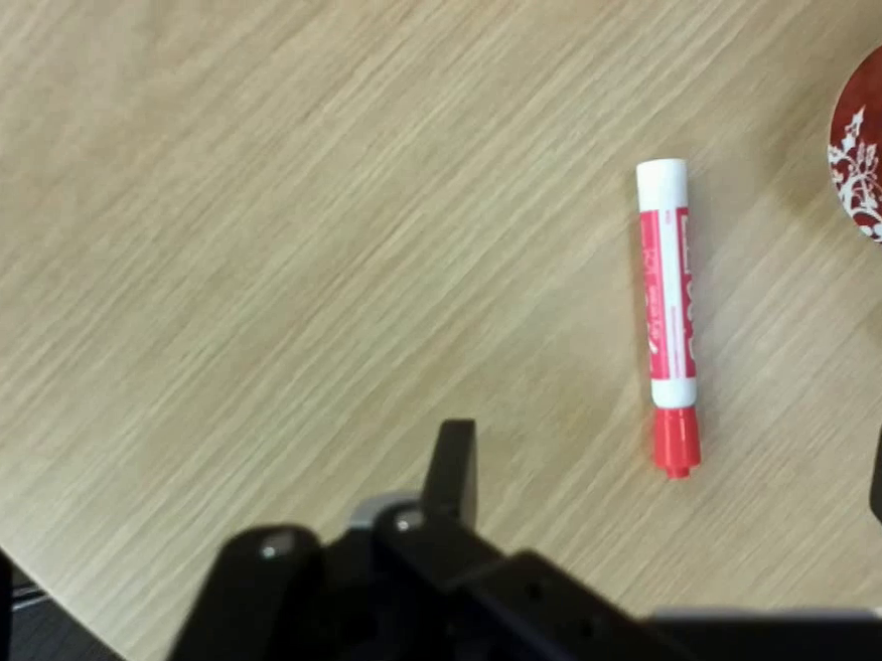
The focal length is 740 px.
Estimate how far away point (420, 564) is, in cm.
10.4
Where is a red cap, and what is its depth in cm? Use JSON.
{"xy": [674, 421], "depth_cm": 28.6}
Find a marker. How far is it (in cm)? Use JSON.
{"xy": [660, 174], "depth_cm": 27.6}
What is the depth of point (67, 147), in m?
0.278
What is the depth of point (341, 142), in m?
0.284
